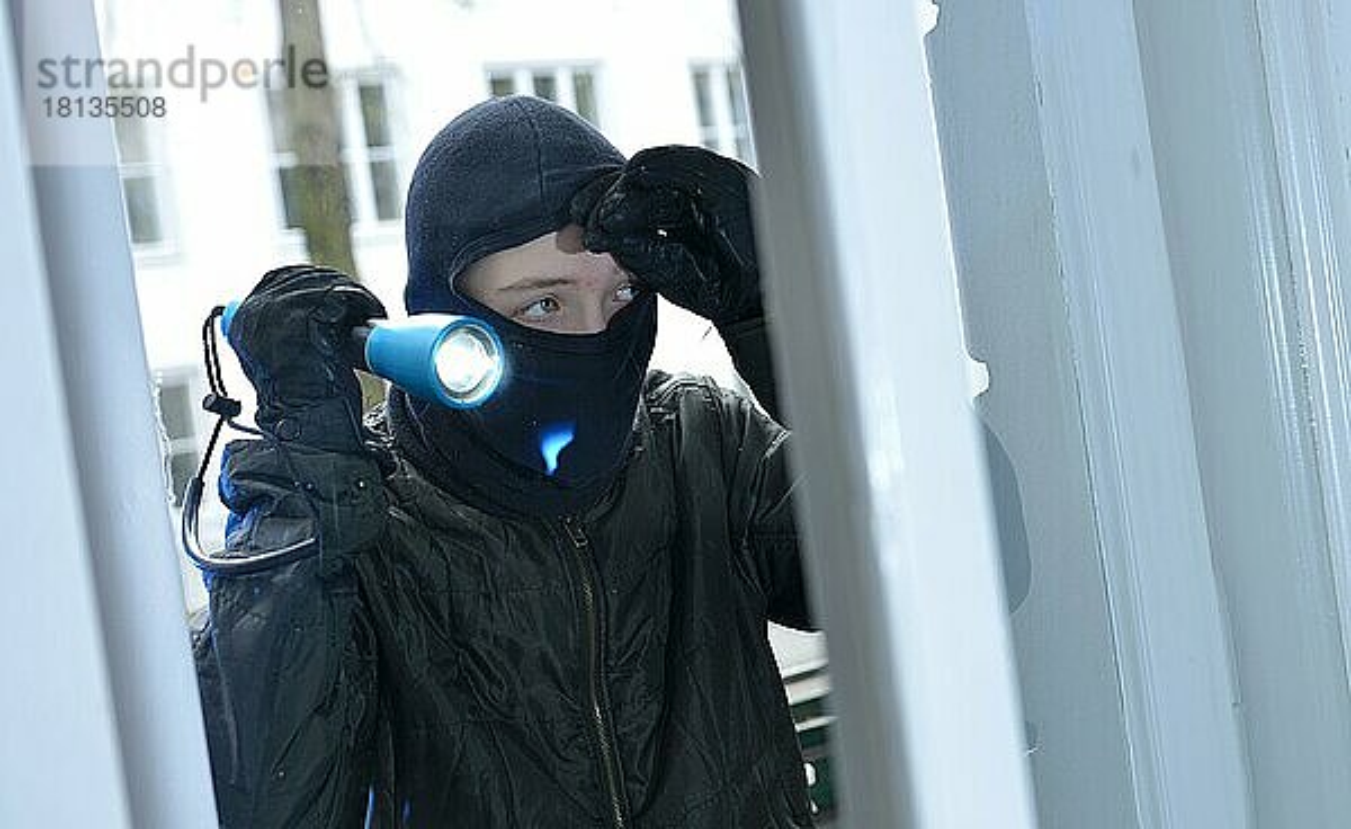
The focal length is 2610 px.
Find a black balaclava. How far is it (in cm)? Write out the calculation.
Position in the image: (548, 368)
Edges: (494, 102), (539, 512)
Size in pixels = √((539 − 494)² + (512 − 102)²) = 412 px
Real size ≈ 28.6 cm
Depth = focal length × real size / size in pixels = 2610 × 28.6 / 412 = 181.2 cm
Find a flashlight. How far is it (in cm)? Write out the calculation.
Position in the image: (428, 354)
Edges: (224, 314), (505, 370)
Size in pixels = √((505 − 224)² + (370 − 314)²) = 287 px
Real size ≈ 18.3 cm
Depth = focal length × real size / size in pixels = 2610 × 18.3 / 287 = 166.4 cm
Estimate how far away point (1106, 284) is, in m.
1.425
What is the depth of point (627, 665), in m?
1.878
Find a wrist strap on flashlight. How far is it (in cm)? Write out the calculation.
Position in the image: (197, 483)
Edges: (212, 309), (244, 573)
Size in pixels = √((244 − 212)² + (573 − 309)²) = 266 px
Real size ≈ 14.8 cm
Depth = focal length × real size / size in pixels = 2610 × 14.8 / 266 = 145.2 cm
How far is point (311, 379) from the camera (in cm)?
156.8
